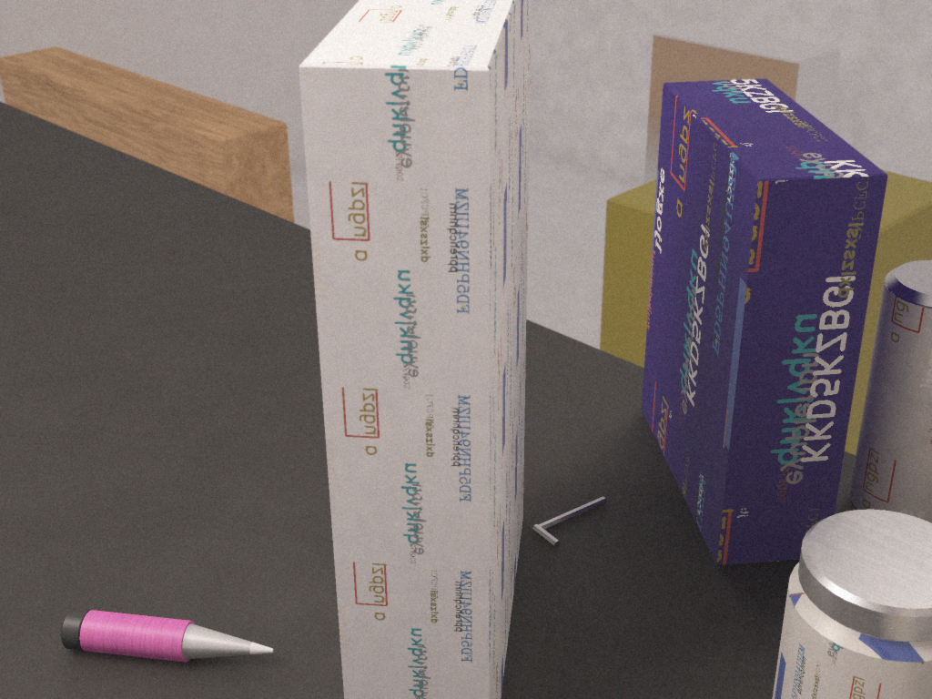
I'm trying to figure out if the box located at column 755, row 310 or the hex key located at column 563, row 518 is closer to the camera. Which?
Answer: Comparing the box located at column 755, row 310 with the hex key located at column 563, row 518, the nearer to the camera is the box.
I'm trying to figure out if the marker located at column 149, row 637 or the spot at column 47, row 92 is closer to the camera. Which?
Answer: Comparing the marker located at column 149, row 637 with the spot at column 47, row 92, the nearer to the camera is the marker located at column 149, row 637.
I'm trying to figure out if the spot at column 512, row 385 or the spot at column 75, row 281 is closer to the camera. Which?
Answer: Comparing the spot at column 512, row 385 with the spot at column 75, row 281, the nearer to the camera is the spot at column 512, row 385.
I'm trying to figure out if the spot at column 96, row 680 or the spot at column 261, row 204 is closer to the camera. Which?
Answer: Comparing the spot at column 96, row 680 with the spot at column 261, row 204, the nearer to the camera is the spot at column 96, row 680.
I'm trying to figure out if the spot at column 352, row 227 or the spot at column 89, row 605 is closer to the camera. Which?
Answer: Comparing the spot at column 352, row 227 with the spot at column 89, row 605, the nearer to the camera is the spot at column 352, row 227.
